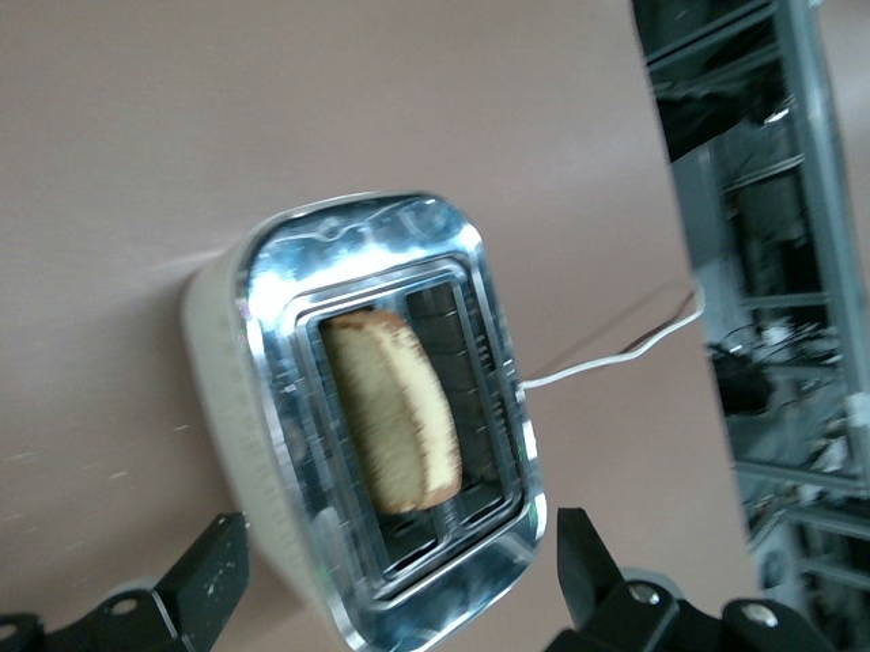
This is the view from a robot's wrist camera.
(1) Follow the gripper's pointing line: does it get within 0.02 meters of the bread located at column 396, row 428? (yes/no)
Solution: yes
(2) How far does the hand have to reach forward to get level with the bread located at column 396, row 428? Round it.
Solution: 4 inches
